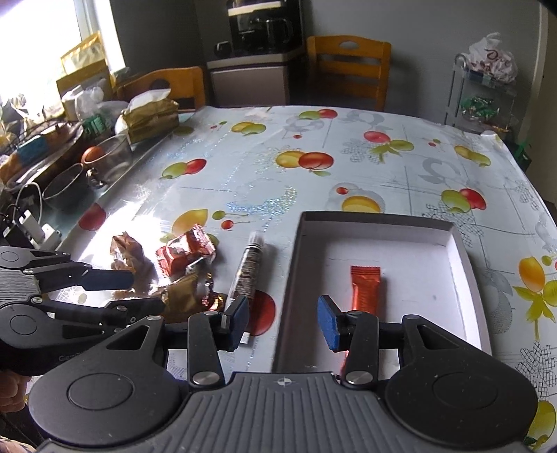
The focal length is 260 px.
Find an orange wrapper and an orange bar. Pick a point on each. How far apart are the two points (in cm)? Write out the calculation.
Orange wrapper: pixel (185, 253), depth ≈ 29.7 cm
Orange bar: pixel (364, 289), depth ≈ 24.9 cm
Difference across the image ≈ 20.3 cm
Depth difference = 29.7 - 24.9 = 4.8 cm
Total distance = √(difference across the image² + depth difference²) = √(20.3² + 4.8²) = 20.9 cm
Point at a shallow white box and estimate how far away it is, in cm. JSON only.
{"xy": [460, 251], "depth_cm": 24.8}
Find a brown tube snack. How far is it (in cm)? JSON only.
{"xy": [249, 268], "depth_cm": 27.9}
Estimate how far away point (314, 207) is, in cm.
35.7
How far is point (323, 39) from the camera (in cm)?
103.0
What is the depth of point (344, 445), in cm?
3.4
